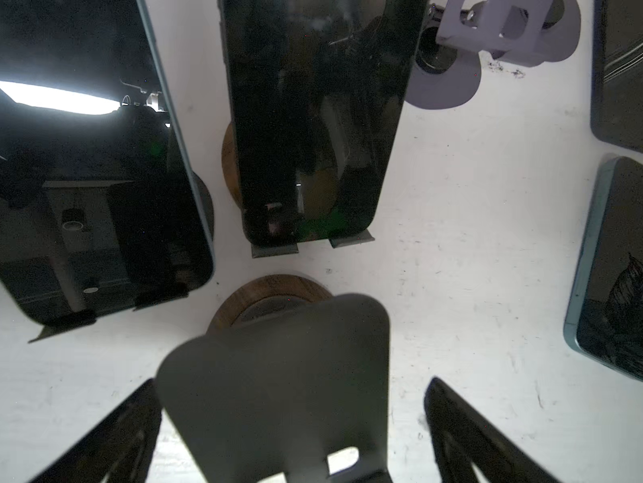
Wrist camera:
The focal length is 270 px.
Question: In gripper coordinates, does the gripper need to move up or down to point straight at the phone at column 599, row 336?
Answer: down

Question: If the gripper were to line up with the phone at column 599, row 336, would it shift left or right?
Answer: right

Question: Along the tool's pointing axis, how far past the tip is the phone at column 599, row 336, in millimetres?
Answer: 76 mm

